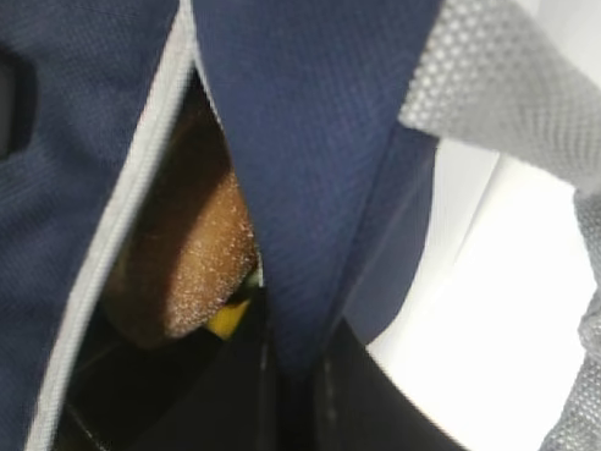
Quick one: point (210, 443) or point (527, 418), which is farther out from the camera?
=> point (527, 418)
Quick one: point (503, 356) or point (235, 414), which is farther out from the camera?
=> point (503, 356)
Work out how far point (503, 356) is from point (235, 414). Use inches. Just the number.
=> 10.0
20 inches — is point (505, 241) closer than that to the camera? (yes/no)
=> Yes
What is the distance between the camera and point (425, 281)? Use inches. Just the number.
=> 12.3
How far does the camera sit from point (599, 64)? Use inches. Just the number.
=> 11.4
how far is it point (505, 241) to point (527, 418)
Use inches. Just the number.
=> 3.4
